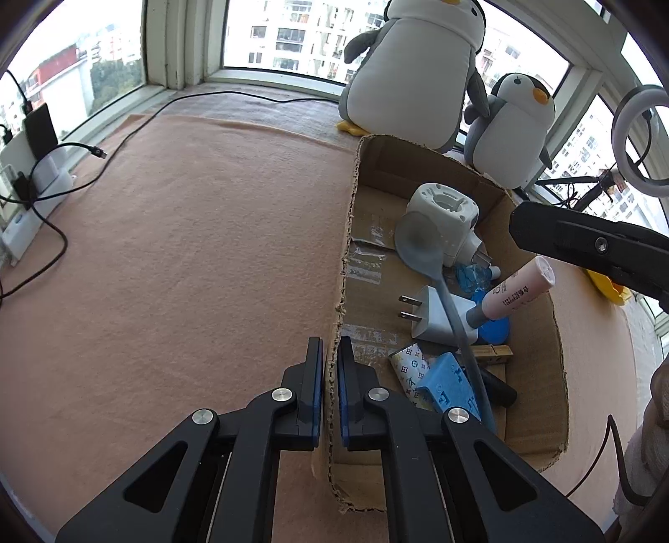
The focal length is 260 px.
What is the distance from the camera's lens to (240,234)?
0.192m

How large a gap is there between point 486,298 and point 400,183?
14.7 centimetres

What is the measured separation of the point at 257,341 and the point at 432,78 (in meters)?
0.349

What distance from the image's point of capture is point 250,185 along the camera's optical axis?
0.223 m

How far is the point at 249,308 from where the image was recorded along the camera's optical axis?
164mm

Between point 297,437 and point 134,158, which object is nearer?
point 297,437

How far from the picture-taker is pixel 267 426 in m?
0.063

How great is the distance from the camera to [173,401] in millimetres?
122

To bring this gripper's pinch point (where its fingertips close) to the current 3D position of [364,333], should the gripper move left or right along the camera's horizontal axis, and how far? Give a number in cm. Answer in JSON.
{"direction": "right", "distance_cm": 2.3}

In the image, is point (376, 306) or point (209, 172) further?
point (209, 172)

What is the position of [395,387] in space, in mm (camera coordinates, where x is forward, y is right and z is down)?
(150, 42, 70)

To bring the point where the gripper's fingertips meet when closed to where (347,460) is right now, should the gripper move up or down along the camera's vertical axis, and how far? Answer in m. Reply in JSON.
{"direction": "down", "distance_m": 0.071}

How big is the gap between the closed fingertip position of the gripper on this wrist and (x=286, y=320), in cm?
4.6

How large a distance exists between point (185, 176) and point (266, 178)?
84mm

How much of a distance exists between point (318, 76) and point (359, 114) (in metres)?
0.186

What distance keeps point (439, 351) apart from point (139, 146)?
0.394 m

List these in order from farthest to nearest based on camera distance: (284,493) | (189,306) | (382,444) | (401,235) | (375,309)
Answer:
1. (401,235)
2. (375,309)
3. (189,306)
4. (284,493)
5. (382,444)

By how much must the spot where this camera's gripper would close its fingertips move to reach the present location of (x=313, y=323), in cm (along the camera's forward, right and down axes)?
(3.8, -1.1, -0.5)

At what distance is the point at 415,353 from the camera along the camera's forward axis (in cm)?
15.2

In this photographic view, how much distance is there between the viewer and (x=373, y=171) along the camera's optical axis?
9.28 inches

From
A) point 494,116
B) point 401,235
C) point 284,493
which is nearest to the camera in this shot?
point 284,493

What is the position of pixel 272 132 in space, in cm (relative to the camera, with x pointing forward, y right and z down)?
(28.0, -7.2, -18.2)

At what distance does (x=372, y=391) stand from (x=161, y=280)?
16.1cm

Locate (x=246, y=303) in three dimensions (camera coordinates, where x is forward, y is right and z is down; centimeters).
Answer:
(16.5, -5.6, 1.7)

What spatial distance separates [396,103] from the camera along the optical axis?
26.9 cm

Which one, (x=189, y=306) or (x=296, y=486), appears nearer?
(x=296, y=486)

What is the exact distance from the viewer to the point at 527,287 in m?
0.114
